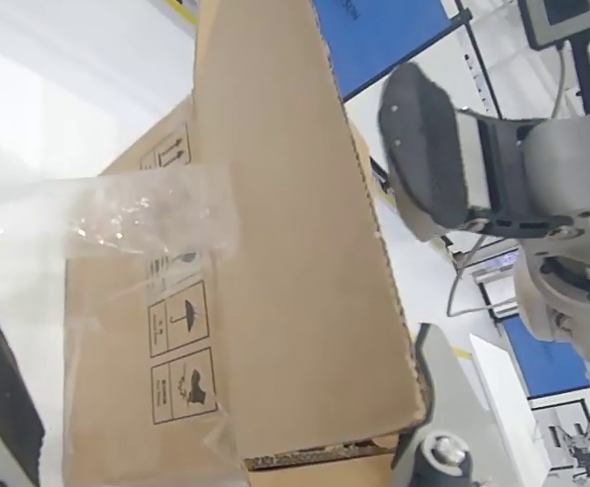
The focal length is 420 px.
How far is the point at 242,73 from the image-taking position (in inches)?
8.62

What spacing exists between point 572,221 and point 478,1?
5948 mm

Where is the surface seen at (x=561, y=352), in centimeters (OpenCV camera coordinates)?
(383.2, 160.1, 670.2)

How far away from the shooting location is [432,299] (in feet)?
14.558

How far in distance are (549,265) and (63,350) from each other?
31.2 cm

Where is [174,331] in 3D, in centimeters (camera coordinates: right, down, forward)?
(-6.5, 4.8, 22.2)

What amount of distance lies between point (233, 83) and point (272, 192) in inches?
3.04

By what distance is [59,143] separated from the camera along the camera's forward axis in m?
0.371

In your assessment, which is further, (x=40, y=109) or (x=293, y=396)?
(x=40, y=109)

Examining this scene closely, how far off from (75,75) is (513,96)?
5475 mm

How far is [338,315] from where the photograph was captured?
142mm

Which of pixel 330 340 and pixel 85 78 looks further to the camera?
pixel 85 78

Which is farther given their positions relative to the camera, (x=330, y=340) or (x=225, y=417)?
(x=225, y=417)

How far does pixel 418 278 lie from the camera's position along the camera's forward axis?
168.95 inches

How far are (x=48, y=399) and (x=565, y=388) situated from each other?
7839 millimetres

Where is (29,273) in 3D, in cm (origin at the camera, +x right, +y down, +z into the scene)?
(-20.2, 2.0, 28.9)

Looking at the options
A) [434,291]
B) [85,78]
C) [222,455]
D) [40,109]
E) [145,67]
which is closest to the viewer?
[222,455]

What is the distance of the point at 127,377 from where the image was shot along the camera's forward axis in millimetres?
233

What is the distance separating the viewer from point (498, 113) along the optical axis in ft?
12.682

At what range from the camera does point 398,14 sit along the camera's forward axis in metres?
2.902

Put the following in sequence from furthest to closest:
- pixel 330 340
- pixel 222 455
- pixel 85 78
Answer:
pixel 85 78 → pixel 222 455 → pixel 330 340

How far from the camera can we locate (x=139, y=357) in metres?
0.232

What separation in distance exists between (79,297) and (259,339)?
0.612ft
